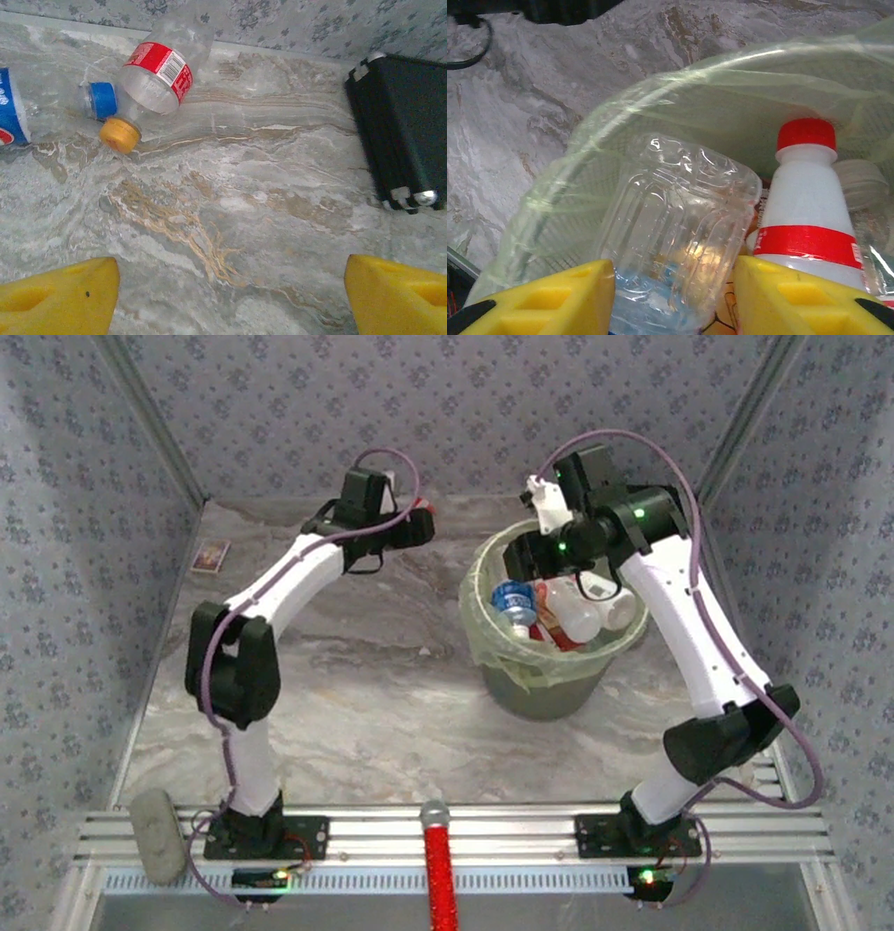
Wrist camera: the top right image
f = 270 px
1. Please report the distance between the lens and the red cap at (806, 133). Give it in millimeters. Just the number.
144
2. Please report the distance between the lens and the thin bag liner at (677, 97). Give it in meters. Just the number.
0.114
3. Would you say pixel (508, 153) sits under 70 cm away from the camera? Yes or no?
yes
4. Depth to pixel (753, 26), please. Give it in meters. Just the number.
0.391
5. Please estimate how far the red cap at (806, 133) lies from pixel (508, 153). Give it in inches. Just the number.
19.8
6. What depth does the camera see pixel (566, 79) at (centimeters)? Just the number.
47.0
